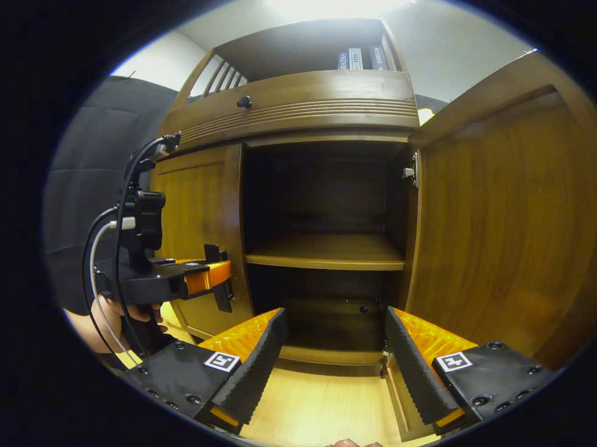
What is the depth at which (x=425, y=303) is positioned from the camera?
19.1 cm

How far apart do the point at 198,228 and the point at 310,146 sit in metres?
0.258

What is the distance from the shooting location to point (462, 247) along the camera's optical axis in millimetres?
128

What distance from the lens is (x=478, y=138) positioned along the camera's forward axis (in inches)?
3.61

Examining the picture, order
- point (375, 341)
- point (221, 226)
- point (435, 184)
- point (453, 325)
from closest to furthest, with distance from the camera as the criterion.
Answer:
point (453, 325) < point (435, 184) < point (221, 226) < point (375, 341)

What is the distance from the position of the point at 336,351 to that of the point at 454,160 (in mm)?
489

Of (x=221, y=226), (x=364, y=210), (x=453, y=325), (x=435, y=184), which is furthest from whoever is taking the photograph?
(x=364, y=210)

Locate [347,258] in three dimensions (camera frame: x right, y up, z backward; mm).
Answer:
(80, -66, -317)

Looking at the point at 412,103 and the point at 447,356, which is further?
the point at 412,103

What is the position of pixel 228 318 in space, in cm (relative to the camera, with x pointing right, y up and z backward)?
(-15.4, -21.5, -35.1)

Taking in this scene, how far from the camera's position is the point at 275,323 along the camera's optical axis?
5.00 inches

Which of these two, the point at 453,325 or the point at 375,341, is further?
the point at 375,341

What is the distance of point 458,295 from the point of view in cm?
12.4

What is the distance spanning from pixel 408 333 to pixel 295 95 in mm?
364

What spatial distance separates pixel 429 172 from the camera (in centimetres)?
19.2

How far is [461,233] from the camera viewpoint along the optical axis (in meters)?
0.131

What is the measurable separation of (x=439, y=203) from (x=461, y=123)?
0.102 metres

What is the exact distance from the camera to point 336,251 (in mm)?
364

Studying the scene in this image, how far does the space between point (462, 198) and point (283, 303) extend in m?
0.654

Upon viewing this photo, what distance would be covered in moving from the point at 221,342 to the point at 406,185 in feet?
1.070

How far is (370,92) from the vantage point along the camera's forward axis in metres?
0.233

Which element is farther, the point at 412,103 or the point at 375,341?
the point at 375,341

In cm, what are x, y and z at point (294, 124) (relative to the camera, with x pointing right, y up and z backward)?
(-1.3, 16.9, -26.8)
